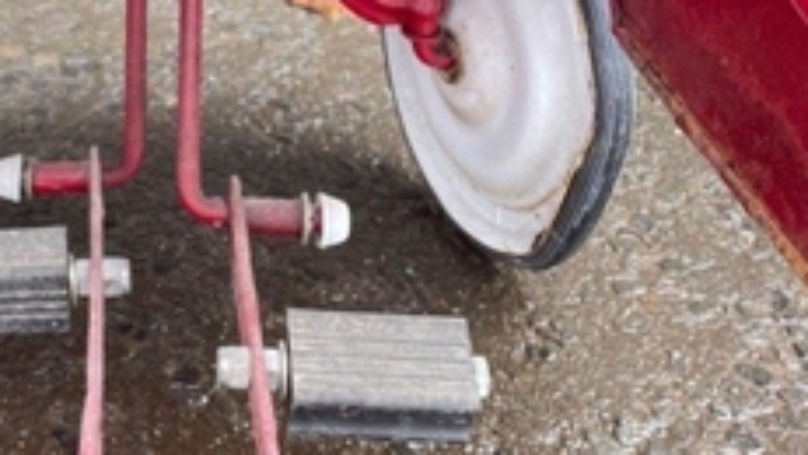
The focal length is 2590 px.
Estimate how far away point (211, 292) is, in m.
1.248
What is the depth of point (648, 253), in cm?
130.5
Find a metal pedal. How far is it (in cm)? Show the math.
Location: (372, 376)
Endpoints: (218, 365), (487, 383)
Apparent span = sqrt((487 - 218)**2 + (383 - 365)**2) = 270 px
Real span ~ 10.4 cm
Distance = focal length * real span / apparent span = 2590 * 10.4 / 270 = 99.8 cm
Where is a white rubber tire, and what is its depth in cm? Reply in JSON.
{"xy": [515, 61], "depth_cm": 119.9}
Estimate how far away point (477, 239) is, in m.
1.259
